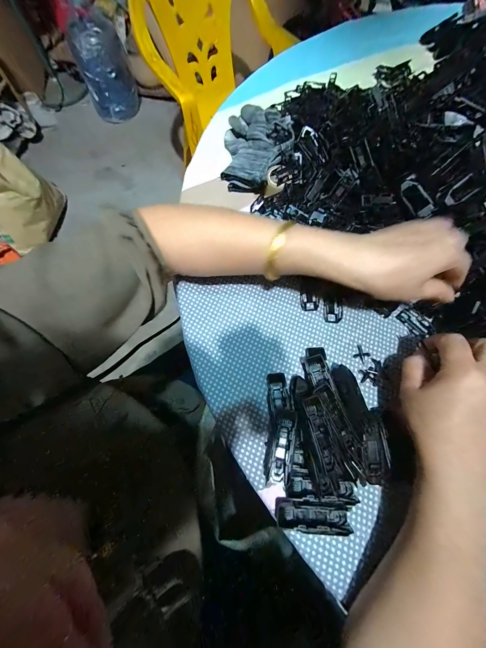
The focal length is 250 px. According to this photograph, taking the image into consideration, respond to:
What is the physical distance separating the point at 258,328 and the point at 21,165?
4.994ft

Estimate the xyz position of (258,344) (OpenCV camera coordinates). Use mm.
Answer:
(17, 24, 287)

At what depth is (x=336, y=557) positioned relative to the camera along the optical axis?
0.22m

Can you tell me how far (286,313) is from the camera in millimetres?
300

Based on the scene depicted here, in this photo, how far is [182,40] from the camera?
1015 mm

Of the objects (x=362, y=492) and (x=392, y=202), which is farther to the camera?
(x=392, y=202)

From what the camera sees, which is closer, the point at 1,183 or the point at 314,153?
the point at 314,153

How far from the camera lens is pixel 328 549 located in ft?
0.73

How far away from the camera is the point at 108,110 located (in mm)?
1758

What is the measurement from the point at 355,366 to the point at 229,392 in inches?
5.67

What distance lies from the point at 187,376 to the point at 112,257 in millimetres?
358

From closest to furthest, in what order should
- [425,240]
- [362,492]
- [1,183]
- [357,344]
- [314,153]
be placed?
[425,240], [362,492], [357,344], [314,153], [1,183]

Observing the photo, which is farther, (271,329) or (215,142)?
(215,142)

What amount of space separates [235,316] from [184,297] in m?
0.07

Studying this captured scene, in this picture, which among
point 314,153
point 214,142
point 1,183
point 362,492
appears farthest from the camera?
point 1,183

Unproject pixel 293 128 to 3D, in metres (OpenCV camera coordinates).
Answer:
(0.073, -0.279, 0.354)

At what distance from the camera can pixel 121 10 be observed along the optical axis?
169.3 cm

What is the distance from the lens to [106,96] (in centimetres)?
167.9

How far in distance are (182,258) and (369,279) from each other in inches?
6.90

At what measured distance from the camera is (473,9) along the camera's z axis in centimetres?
52.7

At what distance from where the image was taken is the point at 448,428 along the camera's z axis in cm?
18.4

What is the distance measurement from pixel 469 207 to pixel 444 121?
0.346 ft

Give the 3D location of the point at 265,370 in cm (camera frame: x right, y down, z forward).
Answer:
(2.5, 5.2, 27.7)
